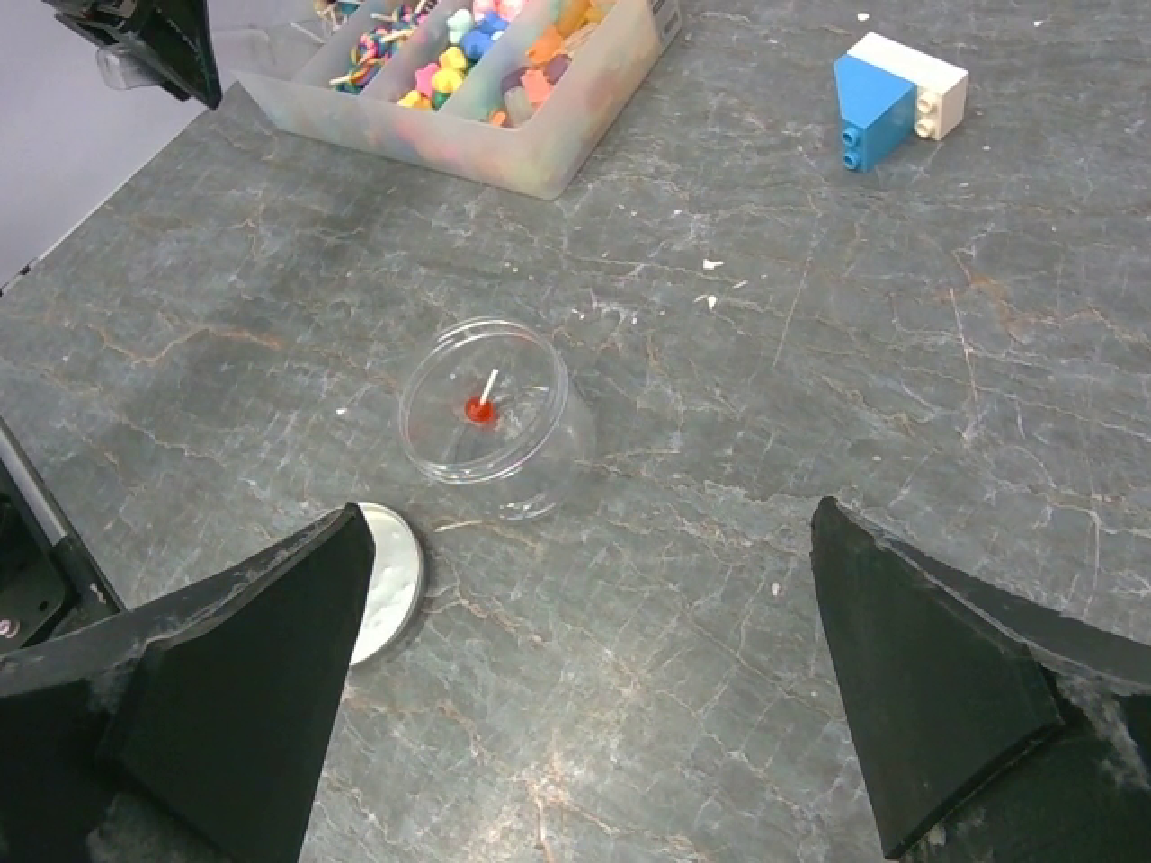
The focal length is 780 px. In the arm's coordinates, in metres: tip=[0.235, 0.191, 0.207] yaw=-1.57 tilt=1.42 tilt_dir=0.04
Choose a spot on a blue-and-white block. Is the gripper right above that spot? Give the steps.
Blue-and-white block: pixel (878, 97)
Going straight down, the gripper lands at: (732, 711)
Error right in the picture ≈ 0.108 m
Error up in the picture ≈ 0.291 m
Picture right, in the arm's axes = (cos(yaw), sin(yaw)) = (cos(-1.57), sin(-1.57)) = (0.001, -1.000)
Picture up, in the arm's axes = (-sin(yaw), cos(yaw)) = (1.000, 0.001)
Move = error right × picture right + error up × picture up = 0.108 × (0.001, -1.000) + 0.291 × (1.000, 0.001) = (0.291, -0.108) m
Goal = tip + move = (0.235, 0.191) + (0.291, -0.108) = (0.526, 0.083) m
Distance to move = √(0.291² + (-0.108)²) = 0.310 m
Lined up (within 0.02 m)? 0.310 ≥ 0.02, so no
